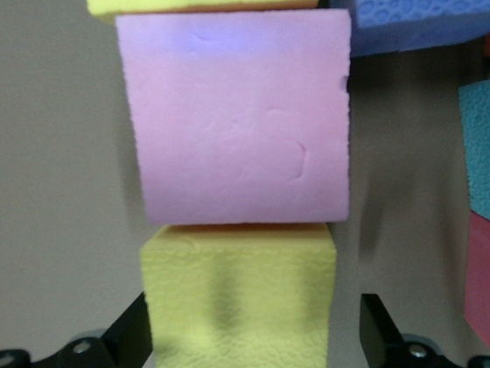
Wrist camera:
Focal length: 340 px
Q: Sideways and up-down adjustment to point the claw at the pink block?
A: Left 3 millimeters, up 86 millimeters.
